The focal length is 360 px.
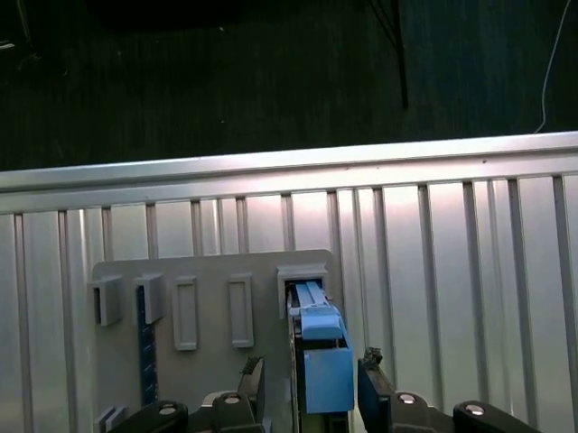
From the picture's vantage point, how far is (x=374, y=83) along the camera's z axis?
1.14 metres

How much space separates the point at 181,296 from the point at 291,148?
2.938 ft

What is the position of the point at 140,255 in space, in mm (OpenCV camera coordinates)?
(-130, 30, 310)

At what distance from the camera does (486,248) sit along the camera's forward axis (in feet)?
1.02

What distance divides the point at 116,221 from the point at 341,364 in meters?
0.24

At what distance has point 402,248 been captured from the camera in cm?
31.0

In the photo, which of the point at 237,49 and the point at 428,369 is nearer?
the point at 428,369

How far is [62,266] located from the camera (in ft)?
1.02

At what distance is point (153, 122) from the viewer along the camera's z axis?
1.14m

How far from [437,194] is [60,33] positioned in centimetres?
134.6

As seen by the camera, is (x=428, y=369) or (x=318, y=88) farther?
(x=318, y=88)

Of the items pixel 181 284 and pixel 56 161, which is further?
pixel 56 161

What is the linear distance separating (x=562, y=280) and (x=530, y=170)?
0.10 meters

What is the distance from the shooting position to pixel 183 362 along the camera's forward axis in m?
0.30

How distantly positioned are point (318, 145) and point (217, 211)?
2.846 ft

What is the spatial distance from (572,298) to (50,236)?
46.1 cm

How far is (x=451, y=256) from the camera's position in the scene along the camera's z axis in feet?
1.02

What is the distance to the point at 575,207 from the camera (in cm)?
31.0

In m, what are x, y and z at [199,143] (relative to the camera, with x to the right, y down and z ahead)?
(-0.287, -0.245, 1.137)

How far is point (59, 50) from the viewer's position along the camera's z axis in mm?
1150

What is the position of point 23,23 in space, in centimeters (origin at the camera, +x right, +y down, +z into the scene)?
(-76.6, -56.7, 101.8)
